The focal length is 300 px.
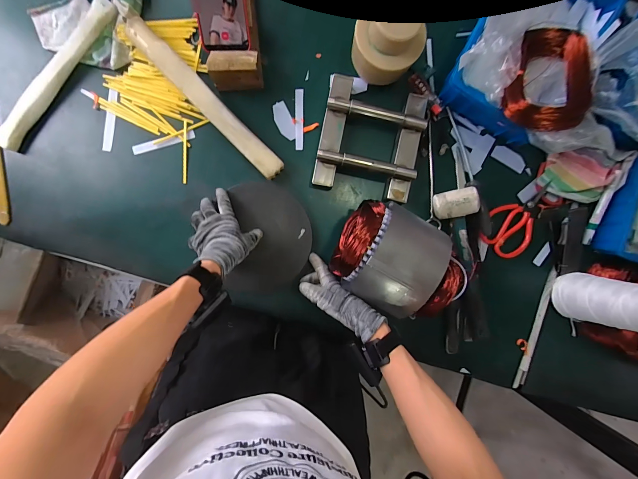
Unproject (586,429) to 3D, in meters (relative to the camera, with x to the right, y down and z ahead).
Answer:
(0.625, 0.445, 0.691)

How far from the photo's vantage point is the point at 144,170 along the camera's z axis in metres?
0.52

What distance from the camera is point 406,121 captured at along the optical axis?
0.51m

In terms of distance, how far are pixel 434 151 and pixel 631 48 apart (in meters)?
0.30

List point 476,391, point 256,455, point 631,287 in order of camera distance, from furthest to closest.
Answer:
point 476,391, point 631,287, point 256,455

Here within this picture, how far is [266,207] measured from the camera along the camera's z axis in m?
0.52

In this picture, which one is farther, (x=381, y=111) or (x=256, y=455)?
(x=381, y=111)

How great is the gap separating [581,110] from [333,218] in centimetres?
40.9

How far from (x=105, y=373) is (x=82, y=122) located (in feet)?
1.53

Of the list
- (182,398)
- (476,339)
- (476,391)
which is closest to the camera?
(182,398)

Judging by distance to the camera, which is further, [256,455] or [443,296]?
[443,296]

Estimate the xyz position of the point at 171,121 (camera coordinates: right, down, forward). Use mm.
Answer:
(-260, -208, 522)

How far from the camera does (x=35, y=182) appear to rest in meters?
0.50

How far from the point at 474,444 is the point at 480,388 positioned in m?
1.27

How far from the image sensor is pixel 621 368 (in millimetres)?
579

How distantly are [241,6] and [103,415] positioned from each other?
569 mm

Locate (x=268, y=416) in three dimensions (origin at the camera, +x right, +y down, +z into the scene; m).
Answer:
(-0.054, 0.186, 0.311)

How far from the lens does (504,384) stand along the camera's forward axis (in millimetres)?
576

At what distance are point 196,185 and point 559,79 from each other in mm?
647

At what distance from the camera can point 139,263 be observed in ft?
1.71

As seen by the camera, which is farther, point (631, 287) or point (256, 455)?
point (631, 287)

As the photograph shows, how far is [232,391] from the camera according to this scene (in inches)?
14.80

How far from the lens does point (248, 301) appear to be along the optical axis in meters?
0.54
